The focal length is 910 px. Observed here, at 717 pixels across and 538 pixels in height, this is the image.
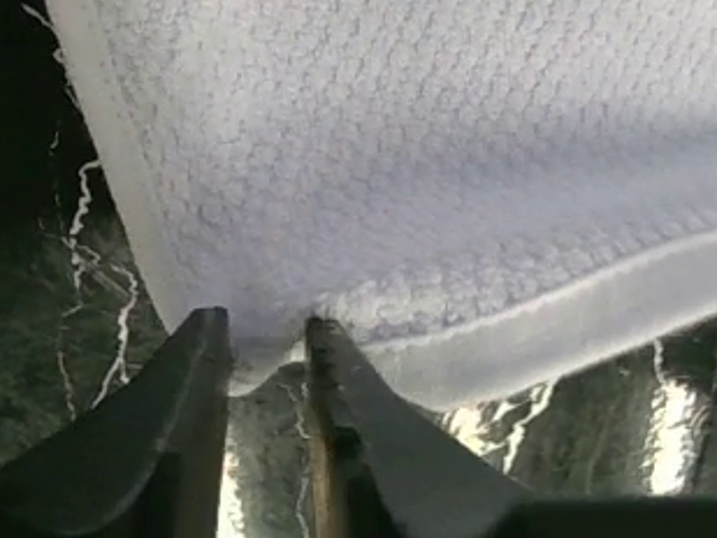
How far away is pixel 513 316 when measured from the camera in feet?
0.55

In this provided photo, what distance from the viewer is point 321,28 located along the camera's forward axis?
0.510 feet

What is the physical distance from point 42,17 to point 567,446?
171mm

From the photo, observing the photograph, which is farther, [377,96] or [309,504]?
[309,504]

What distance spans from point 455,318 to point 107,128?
7.0 cm

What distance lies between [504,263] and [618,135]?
41 millimetres

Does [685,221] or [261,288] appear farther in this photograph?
[685,221]

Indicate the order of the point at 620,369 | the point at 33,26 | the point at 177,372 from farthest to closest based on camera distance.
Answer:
the point at 620,369
the point at 33,26
the point at 177,372

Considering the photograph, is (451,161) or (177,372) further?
(451,161)

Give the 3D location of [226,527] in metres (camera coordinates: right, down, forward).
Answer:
(-0.031, 0.060, 0.212)

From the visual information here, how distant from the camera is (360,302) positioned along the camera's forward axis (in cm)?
16.2

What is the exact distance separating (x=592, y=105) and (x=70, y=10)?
0.336 feet

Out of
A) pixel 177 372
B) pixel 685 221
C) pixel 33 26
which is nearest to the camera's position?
pixel 177 372

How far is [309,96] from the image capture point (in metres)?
0.16

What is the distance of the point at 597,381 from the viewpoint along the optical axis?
23.7cm

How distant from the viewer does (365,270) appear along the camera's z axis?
0.542 ft

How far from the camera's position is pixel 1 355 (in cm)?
16.9

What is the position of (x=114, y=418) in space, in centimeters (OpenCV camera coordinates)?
(-2.7, 1.7, 10.1)

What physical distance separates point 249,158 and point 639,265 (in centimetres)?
7.6

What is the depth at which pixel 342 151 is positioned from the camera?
0.549 feet

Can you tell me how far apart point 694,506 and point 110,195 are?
14.1cm

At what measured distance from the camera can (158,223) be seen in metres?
0.16

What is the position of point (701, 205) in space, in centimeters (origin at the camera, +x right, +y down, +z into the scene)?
(7.0, -1.3, 19.0)
